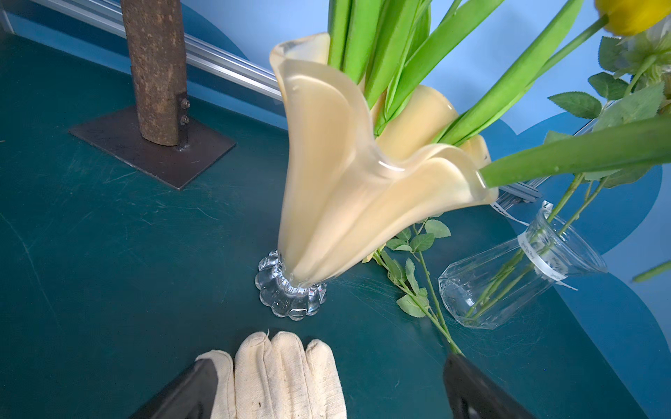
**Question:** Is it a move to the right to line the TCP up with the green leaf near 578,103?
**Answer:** Yes

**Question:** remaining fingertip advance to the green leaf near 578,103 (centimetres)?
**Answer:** 23.7 cm

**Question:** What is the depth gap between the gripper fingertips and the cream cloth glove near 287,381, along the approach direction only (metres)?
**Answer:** 0.071 m

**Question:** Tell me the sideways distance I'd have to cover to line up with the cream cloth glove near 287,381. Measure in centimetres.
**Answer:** Left 4.1 cm

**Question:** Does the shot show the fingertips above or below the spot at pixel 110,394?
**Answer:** Above

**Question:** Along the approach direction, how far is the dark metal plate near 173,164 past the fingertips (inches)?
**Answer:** 9.7 in

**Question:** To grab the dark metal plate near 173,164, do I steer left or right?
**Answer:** Left

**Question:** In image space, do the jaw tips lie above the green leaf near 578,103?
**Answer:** No

